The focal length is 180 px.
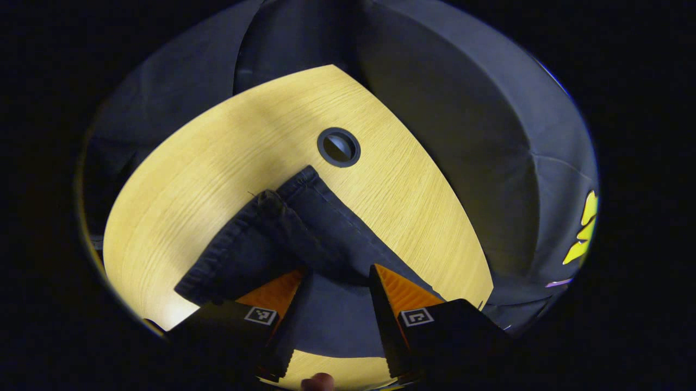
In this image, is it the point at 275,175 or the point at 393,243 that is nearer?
the point at 275,175

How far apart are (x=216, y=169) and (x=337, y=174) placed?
12.7 centimetres

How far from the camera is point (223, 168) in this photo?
0.427 feet

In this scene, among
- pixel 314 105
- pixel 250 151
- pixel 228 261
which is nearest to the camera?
pixel 228 261

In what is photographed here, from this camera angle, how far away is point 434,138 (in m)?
0.247

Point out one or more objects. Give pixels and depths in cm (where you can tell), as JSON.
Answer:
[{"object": "wooden table", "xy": [217, 163], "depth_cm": 12.8}, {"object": "round dark cable grommet", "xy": [339, 147]}]

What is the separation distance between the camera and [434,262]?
0.251m

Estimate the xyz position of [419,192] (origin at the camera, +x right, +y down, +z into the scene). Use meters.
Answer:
(0.111, -0.012, 0.252)

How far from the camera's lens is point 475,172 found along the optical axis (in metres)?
0.240

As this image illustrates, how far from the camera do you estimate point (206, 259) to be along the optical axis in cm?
10.1

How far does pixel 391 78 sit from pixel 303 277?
30.8 cm

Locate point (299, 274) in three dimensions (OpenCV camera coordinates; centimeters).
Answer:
(-4.0, 7.1, 12.8)

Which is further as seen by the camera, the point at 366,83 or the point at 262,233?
the point at 366,83

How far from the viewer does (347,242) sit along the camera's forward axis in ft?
0.553

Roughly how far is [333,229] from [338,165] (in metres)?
0.080

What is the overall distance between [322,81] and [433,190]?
0.273 metres

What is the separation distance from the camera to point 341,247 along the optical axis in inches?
6.45

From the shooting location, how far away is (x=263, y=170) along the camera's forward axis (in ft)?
0.491
